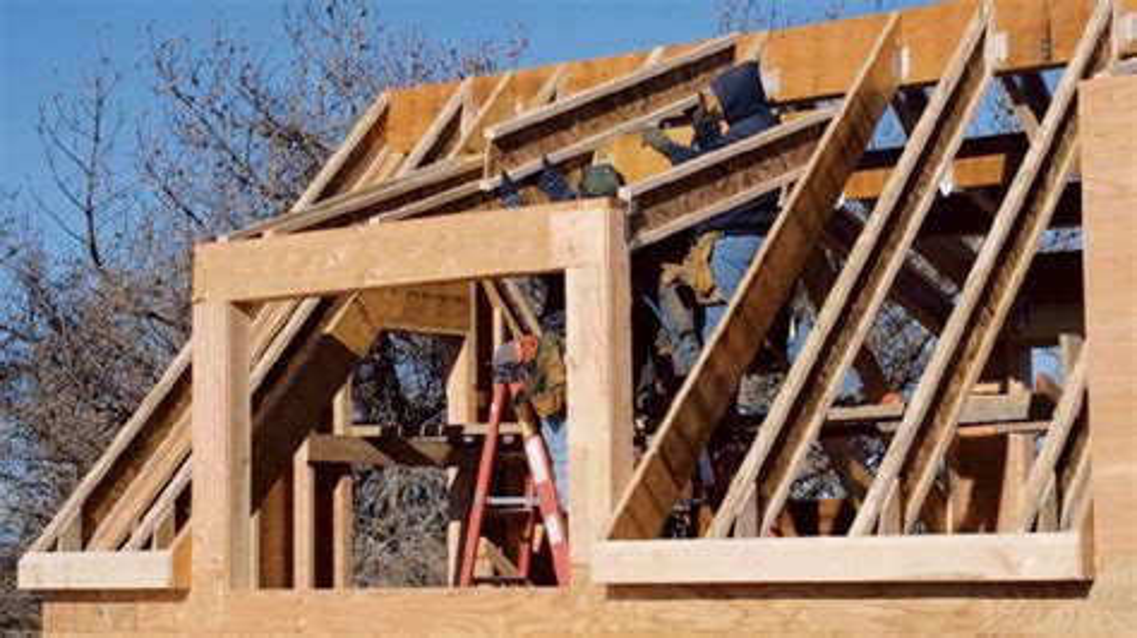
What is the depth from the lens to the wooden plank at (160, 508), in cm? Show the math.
Opposite edges: (192, 460), (123, 550)
Real size parallel to the image plane ≈ 47.0 cm
Apparent size = √((192 − 123)² + (550 − 460)²) = 113 px
Focal length ≈ 2420 px
Depth = focal length × real size / apparent size = 2420 × 47.0 / 113 = 1006.5 cm
